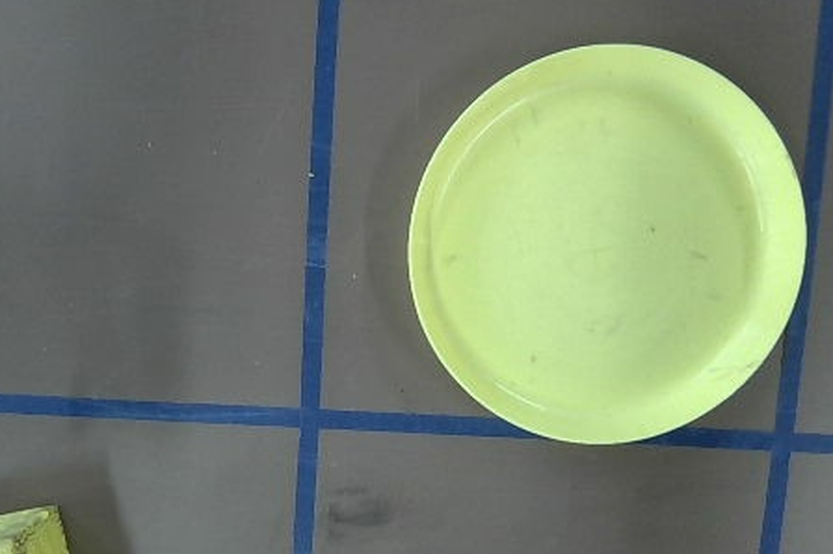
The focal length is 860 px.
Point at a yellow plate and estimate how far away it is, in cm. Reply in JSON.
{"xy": [607, 253], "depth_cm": 41.8}
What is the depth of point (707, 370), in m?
0.420
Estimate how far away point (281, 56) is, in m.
0.411
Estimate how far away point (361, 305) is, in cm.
42.6
